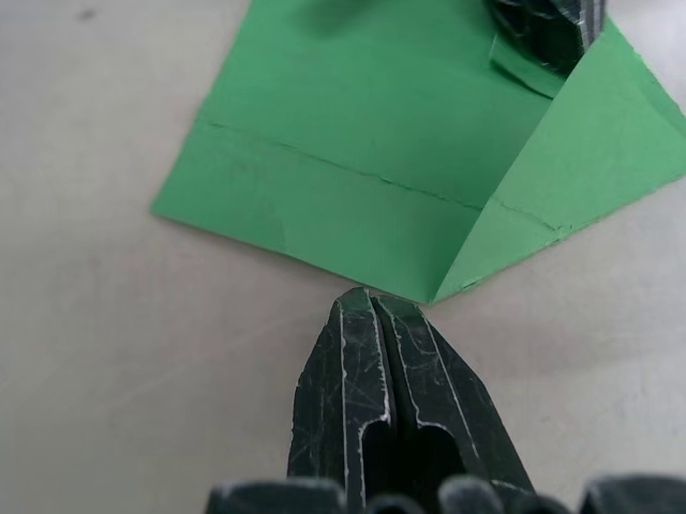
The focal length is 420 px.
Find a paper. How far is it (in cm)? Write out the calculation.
Position in the image: (358, 133)
Edge pixels: (204, 104), (651, 189)
Size in the image = √((651 - 204)² + (189 - 104)²) = 455 px
Actual size ≈ 13.9 cm
Distance from the camera = focal length × actual size / size in the image = 420 × 13.9 / 455 = 12.8 cm
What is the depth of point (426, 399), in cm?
6.1
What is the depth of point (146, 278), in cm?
11.5
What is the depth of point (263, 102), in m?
0.129
